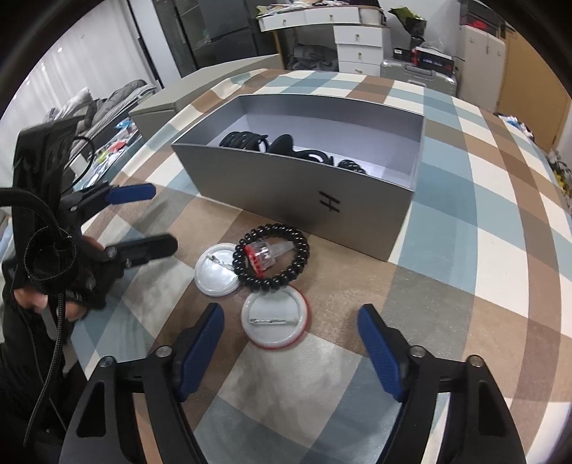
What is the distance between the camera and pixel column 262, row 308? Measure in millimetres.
133 mm
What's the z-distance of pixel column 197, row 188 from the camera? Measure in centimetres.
21.2 cm
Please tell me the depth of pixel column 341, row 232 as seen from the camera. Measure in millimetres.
137 mm
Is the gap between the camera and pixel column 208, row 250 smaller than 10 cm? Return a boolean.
false
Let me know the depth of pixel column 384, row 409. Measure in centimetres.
9.0 cm
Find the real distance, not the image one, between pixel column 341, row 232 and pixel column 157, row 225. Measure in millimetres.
179 mm
